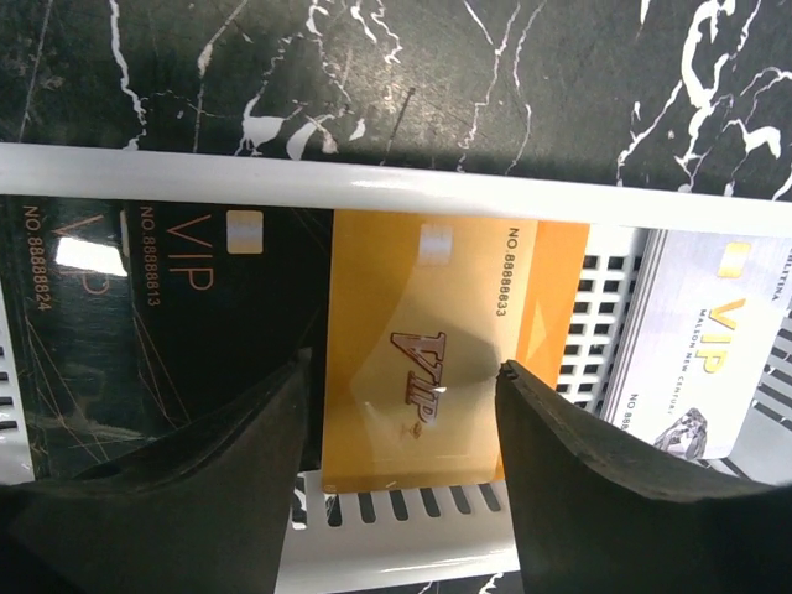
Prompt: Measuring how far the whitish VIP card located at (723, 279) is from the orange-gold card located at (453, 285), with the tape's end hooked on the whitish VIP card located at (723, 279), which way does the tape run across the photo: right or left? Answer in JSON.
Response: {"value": "left"}

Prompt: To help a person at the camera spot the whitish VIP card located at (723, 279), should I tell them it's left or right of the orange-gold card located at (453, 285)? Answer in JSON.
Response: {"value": "right"}

